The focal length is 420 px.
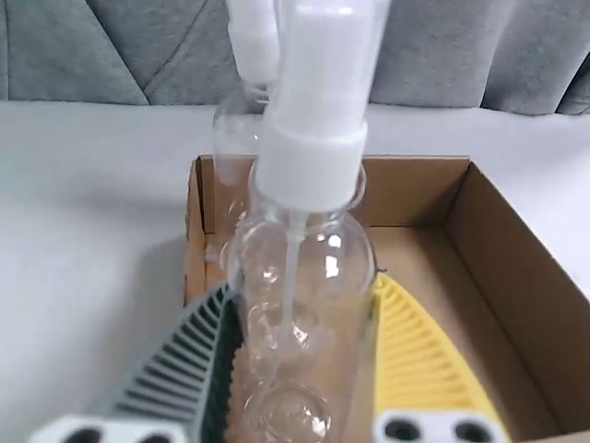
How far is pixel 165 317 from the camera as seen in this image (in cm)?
22.8

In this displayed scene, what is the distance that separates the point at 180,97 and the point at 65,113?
11.0 cm

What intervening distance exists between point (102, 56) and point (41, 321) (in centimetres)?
27.4

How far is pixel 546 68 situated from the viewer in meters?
0.393

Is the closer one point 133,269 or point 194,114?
point 133,269

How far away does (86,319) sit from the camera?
0.725 ft

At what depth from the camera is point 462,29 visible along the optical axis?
365mm

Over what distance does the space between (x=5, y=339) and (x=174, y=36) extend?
29.1cm

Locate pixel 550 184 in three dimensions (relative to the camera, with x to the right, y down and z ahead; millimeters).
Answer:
(212, -32, 348)

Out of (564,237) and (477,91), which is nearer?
(564,237)

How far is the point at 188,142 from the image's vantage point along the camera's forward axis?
394 millimetres

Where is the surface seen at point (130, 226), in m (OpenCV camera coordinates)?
(-0.114, 0.003, 0.287)

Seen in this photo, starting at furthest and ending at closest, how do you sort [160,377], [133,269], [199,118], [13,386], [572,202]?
1. [199,118]
2. [572,202]
3. [133,269]
4. [13,386]
5. [160,377]

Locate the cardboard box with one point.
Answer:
(415, 189)

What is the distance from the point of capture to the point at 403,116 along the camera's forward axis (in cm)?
42.7

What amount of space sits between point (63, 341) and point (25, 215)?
0.384 ft

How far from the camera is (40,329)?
0.212 metres

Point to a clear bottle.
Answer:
[300, 268]

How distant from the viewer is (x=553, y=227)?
301 millimetres
